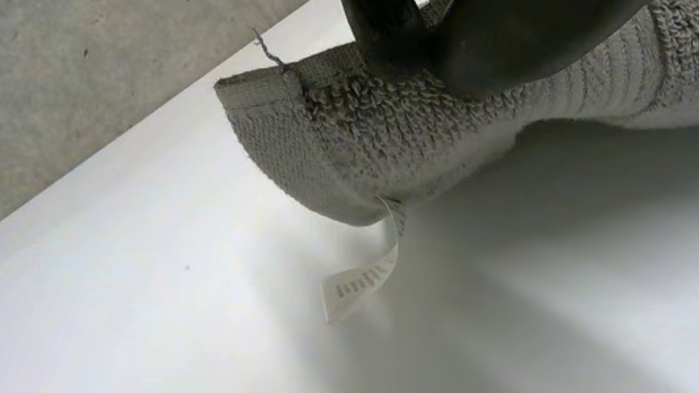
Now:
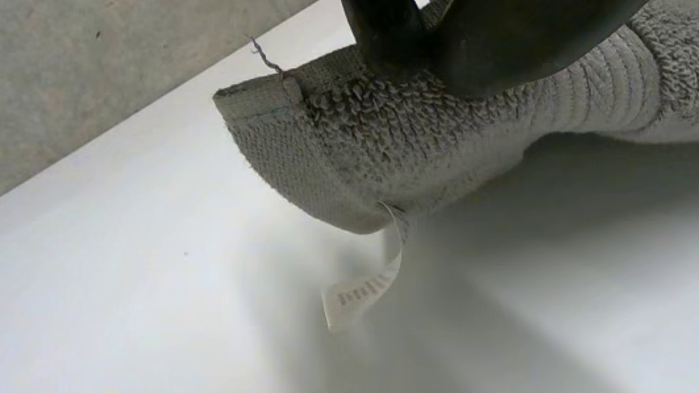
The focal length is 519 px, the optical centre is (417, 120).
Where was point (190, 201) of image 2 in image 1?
[188, 215]
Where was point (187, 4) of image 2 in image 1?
[173, 16]
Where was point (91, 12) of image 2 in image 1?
[77, 31]
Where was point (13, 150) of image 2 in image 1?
[9, 174]
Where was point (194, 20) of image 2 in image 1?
[181, 32]
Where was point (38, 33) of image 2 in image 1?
[25, 55]
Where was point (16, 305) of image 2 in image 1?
[22, 330]
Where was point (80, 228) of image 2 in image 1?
[81, 248]
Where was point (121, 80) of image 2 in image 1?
[113, 97]
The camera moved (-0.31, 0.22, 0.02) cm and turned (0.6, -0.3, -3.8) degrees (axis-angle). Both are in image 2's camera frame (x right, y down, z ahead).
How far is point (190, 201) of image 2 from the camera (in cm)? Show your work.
Match in image 1: (188, 215)
Lens distortion: small
Without the rotation = (188, 215) rotated by (-0.6, 0.3, 3.8) degrees = (185, 205)
Parallax in x = 185 − 190 = -5 px, too small to triangulate
Estimated depth ≈ 37.4 cm
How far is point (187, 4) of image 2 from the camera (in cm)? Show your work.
Match in image 1: (173, 16)
Lens distortion: small
Without the rotation = (173, 16) rotated by (-0.6, 0.3, 3.8) degrees = (184, 6)
Parallax in x = 184 − 187 = -3 px, too small to triangulate
Estimated depth ≈ 64.2 cm
